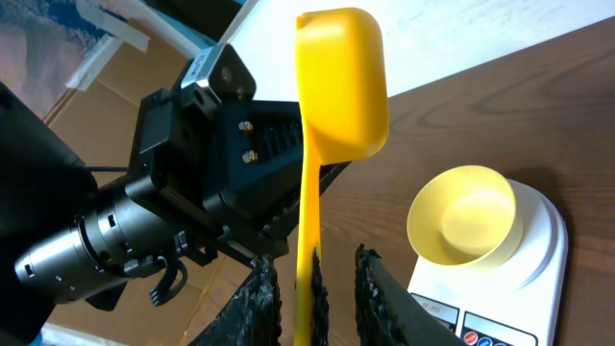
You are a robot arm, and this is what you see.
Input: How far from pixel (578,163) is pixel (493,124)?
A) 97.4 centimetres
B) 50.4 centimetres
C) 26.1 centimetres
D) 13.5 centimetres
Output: D) 13.5 centimetres
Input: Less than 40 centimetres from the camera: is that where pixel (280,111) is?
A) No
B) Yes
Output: B) Yes
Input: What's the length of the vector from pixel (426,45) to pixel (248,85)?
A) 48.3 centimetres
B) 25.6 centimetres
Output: A) 48.3 centimetres
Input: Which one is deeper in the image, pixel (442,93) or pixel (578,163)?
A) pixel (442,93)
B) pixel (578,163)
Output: A) pixel (442,93)
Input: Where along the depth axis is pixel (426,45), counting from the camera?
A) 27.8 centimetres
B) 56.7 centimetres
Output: B) 56.7 centimetres
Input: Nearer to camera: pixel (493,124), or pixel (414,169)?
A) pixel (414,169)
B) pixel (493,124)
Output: B) pixel (493,124)
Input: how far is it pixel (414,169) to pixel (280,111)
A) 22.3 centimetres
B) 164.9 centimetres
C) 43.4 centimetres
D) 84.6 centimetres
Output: C) 43.4 centimetres
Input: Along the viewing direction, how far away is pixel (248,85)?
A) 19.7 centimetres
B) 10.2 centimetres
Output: A) 19.7 centimetres
